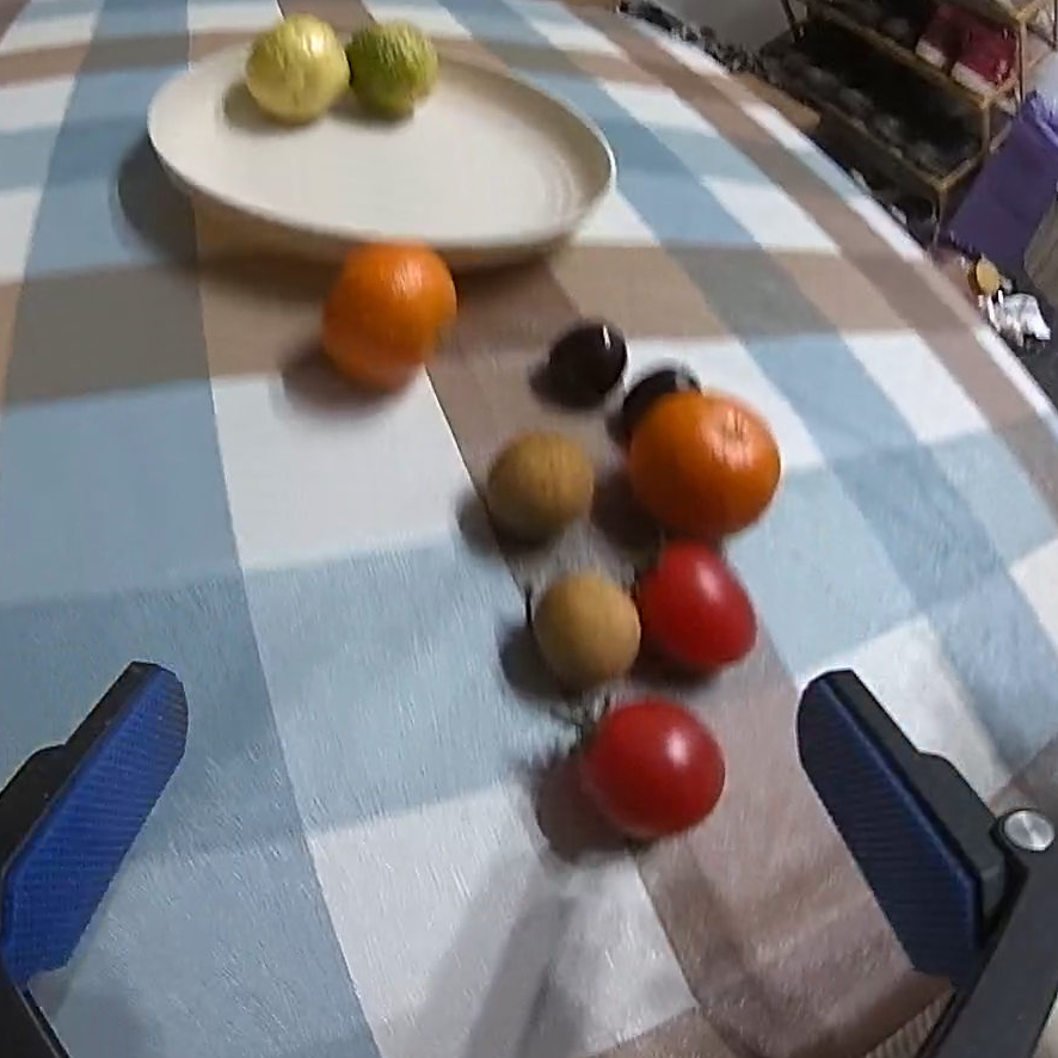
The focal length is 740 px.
### Does the small round orange citrus fruit at (705, 465) fit in 3 cm of space side to side?
nope

### Please tell me whether the round cream-white plate or the small round orange citrus fruit at (705, 465) is farther from the camera.
the round cream-white plate

